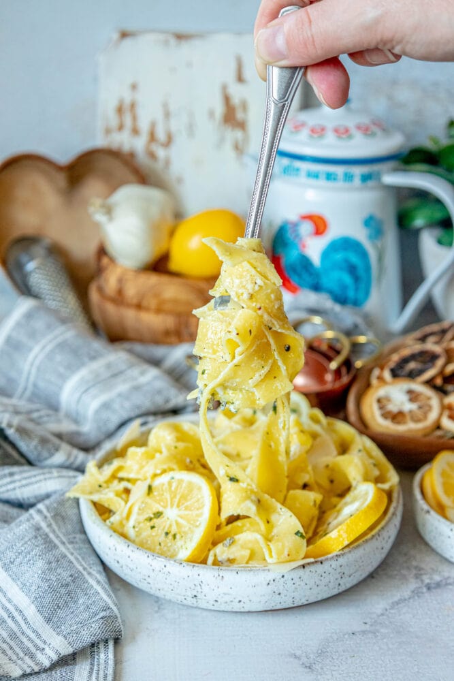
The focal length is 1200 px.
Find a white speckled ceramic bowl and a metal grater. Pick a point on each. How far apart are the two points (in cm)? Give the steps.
White speckled ceramic bowl: at (242, 578), depth ≈ 68.7 cm
Metal grater: at (44, 276), depth ≈ 105.8 cm
Offset in the image plane ≈ 25.7 cm
Depth offset = 105.8 − 68.7 = 37.1 cm
Total distance = √(offset in the image plane² + depth offset²) = √(25.7² + 37.1²) = 45.1 cm
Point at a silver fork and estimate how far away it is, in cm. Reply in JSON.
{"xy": [271, 131], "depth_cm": 69.9}
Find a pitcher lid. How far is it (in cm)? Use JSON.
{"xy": [339, 135], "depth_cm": 96.1}
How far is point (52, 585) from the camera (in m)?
0.708
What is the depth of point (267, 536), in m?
0.701
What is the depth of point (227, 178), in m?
1.120
